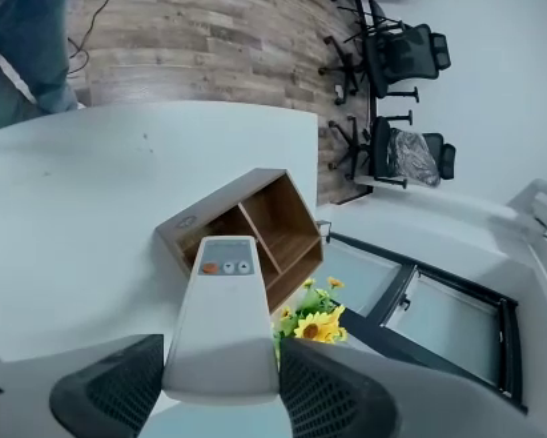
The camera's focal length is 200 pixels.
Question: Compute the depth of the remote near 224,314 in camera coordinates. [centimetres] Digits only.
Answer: 10.0

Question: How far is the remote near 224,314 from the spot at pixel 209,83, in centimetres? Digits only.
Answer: 118.4

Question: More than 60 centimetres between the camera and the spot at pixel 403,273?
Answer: yes

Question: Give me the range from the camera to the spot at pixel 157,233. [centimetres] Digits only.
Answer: 24.5

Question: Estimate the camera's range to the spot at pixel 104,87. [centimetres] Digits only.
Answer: 58.6

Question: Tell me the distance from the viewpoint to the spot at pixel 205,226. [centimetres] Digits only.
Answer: 28.3

